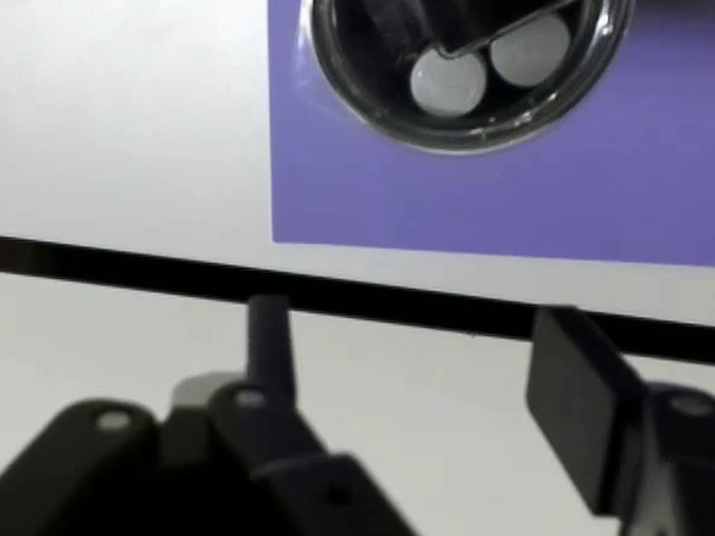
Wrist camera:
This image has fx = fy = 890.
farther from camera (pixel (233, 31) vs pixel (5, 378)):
Pixel (5, 378).
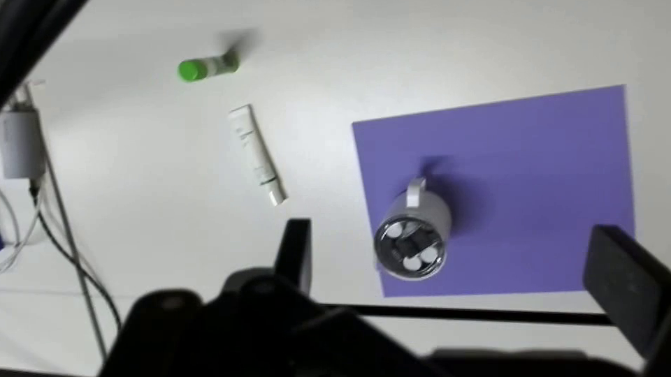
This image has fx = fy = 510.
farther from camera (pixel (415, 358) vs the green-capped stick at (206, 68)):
The green-capped stick at (206, 68).
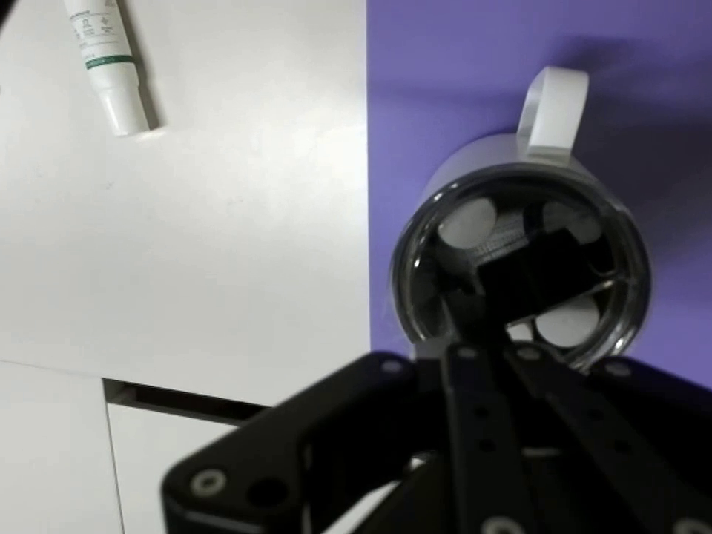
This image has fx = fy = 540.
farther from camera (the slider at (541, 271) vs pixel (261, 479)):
The slider at (541, 271).
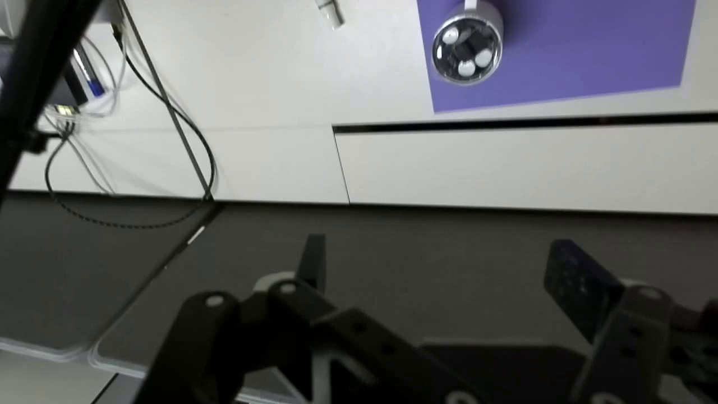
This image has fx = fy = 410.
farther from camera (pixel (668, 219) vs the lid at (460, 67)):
Pixel (668, 219).
